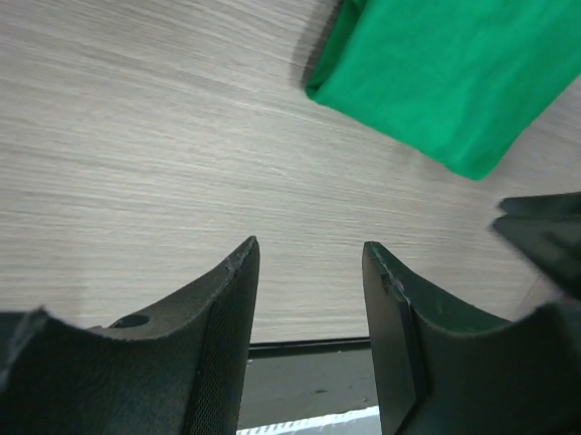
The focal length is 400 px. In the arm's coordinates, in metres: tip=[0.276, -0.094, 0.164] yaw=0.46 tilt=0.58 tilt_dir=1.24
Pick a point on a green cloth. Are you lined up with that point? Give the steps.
Green cloth: pixel (452, 47)
Going straight down, the gripper lands at: (221, 128)
Offset right in the image ~ 0.163 m
Offset up in the image ~ 0.049 m
Image right, in the arm's axes = (cos(yaw), sin(yaw)) = (cos(0.46), sin(0.46)) = (0.896, 0.444)
Image up, in the arm's axes = (-sin(yaw), cos(yaw)) = (-0.444, 0.896)
Move = offset right * image right + offset up * image up = 0.163 * (0.896, 0.444) + 0.049 * (-0.444, 0.896) = (0.124, 0.116) m
Target = tip + move = (0.276, -0.094) + (0.124, 0.116) = (0.400, 0.022) m
Distance to move = sqrt(0.124**2 + 0.116**2) = 0.170 m
Lined up (within 0.02 m)? 0.170 >= 0.02, so no
